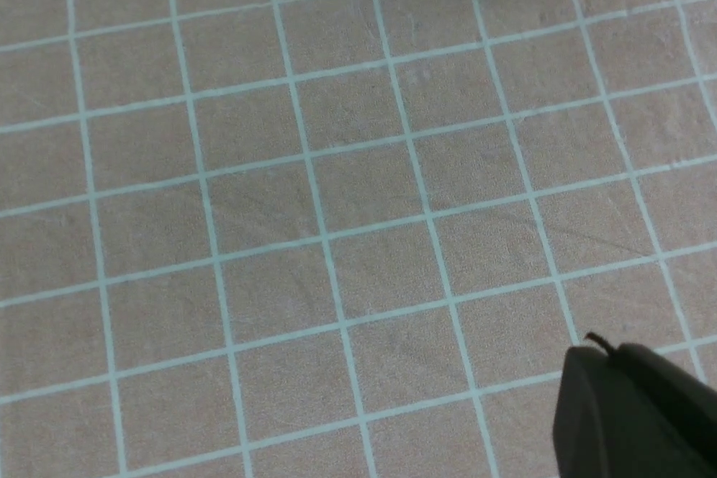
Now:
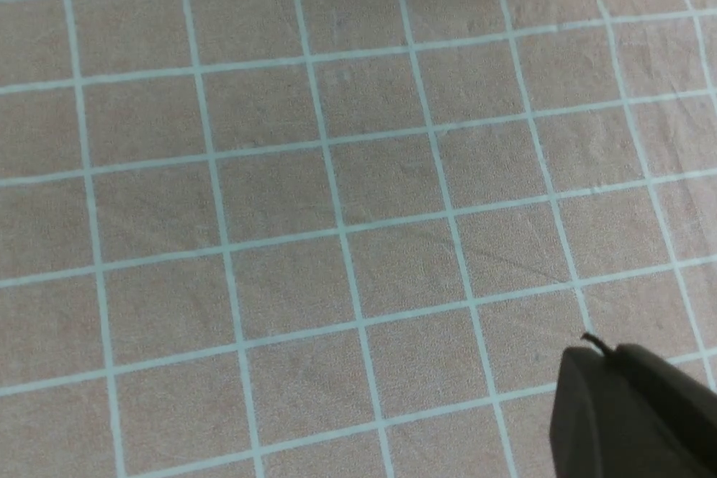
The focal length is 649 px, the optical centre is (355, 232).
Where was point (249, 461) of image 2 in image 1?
[355, 427]
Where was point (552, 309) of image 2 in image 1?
[637, 282]
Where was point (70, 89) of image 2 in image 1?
[183, 104]
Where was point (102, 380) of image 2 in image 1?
[224, 357]
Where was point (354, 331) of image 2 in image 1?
[445, 308]
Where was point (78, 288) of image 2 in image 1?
[199, 277]
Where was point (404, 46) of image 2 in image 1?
[479, 42]
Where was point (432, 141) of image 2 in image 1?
[510, 128]
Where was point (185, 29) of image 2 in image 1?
[277, 43]
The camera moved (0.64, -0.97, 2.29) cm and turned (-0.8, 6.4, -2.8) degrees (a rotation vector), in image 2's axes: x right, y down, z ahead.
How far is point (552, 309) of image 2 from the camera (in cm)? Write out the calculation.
Same point in image 1: (637, 282)
Lens distortion: small
With the camera's turn undone = (637, 282) rotated by (0.8, -6.4, 2.8) degrees = (552, 282)
Parallax in y = 282 - 309 = -27 px
Pixels from centre = 282 - 232 = 50 px
Depth = (focal length * move down - pixels from centre * move ahead) / parallax = (649 * (-0.97) - 50 * 2.29) / (-27) = (-629.53 - 114.5) / (-27) = -744.03 / (-27) = 27.6 cm
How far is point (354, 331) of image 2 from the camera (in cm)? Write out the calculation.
Same point in image 1: (445, 308)
Lens distortion: small
With the camera's turn undone = (445, 308) rotated by (0.8, -6.4, 2.8) degrees = (368, 301)
Parallax in y = 301 - 331 = -30 px
Pixels from centre = 301 - 232 = 69 px
Depth = (focal length * move down - pixels from centre * move ahead) / parallax = (649 * (-0.97) - 69 * 2.29) / (-30) = (-629.53 - 158.01) / (-30) = -787.54 / (-30) = 26.3 cm
